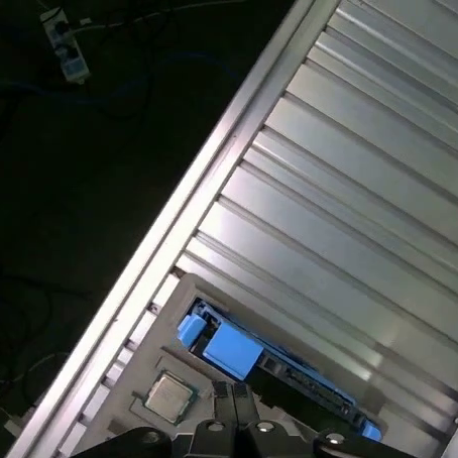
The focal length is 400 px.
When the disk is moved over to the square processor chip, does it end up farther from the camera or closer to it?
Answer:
farther
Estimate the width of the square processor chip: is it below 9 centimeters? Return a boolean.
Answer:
true
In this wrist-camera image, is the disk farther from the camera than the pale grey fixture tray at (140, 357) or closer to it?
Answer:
closer
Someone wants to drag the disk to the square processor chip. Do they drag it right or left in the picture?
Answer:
left
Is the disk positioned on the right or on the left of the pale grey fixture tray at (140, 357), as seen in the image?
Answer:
right
